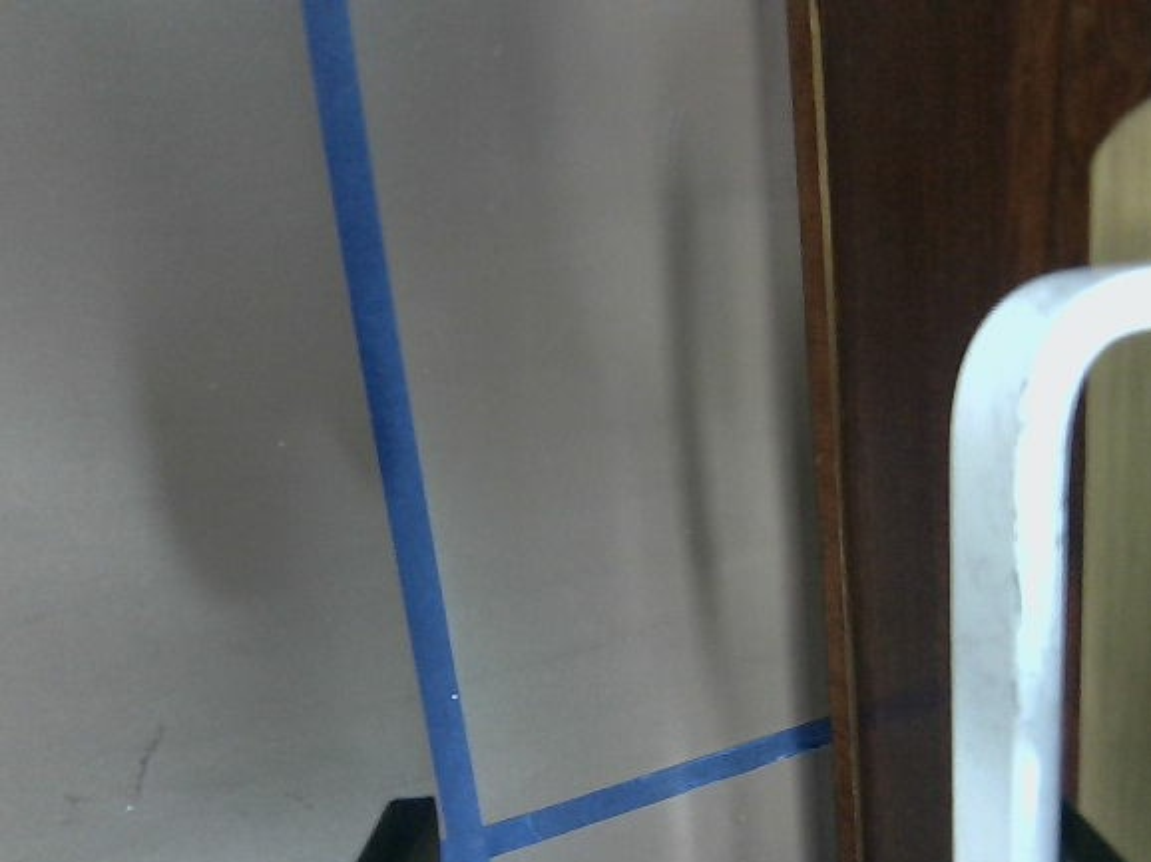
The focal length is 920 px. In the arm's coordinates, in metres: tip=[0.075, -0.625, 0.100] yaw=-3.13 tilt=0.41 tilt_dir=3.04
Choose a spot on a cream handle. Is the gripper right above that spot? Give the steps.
Cream handle: at (1018, 596)
Spot straight below the gripper: (538, 636)
Error right in the picture ≈ 0.025 m
Error up in the picture ≈ 0.046 m
Picture right, in the arm's axes = (cos(yaw), sin(yaw)) = (cos(-3.13), sin(-3.13)) = (-1.000, -0.012)
Picture up, in the arm's axes = (-sin(yaw), cos(yaw)) = (0.012, -1.000)
Move = error right × picture right + error up × picture up = 0.025 × (-1.000, -0.012) + 0.046 × (0.012, -1.000) = (-0.024, -0.046) m
Goal = tip + move = (0.075, -0.625) + (-0.024, -0.046) = (0.051, -0.671) m
Length of the move = √((-0.024)² + (-0.046)²) = 0.052 m
Lined up (within 0.02 m)? 0.052 ≥ 0.02, so no
